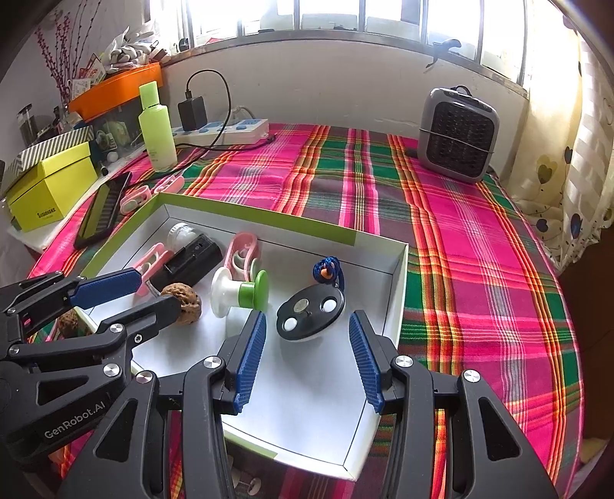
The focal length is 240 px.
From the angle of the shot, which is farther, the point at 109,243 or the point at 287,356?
the point at 109,243

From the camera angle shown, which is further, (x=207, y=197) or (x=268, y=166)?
(x=268, y=166)

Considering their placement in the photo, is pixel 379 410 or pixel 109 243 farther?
pixel 109 243

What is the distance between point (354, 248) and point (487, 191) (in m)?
0.298

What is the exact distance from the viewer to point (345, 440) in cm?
10.2

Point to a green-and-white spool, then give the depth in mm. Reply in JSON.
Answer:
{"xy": [240, 294], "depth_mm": 140}

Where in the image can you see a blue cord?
(329,264)

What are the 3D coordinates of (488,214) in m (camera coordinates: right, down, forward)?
(0.243, -0.057, 0.241)

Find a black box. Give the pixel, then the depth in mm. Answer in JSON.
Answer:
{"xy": [192, 259], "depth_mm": 165}

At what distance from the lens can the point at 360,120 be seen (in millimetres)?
468

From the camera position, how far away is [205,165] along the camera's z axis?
313 millimetres

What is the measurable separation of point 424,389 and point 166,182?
329 mm

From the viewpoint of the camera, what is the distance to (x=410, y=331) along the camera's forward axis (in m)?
0.147

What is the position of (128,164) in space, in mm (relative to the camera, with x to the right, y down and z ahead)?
(-382, -201, 376)

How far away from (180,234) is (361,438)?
0.644 feet

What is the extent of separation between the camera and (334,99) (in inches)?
17.52

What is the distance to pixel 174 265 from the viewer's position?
0.159 m

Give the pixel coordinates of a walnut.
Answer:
(184, 298)

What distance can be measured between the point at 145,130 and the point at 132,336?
1.102 feet

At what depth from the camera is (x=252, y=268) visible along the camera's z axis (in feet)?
0.539

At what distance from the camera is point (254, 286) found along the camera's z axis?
0.453ft
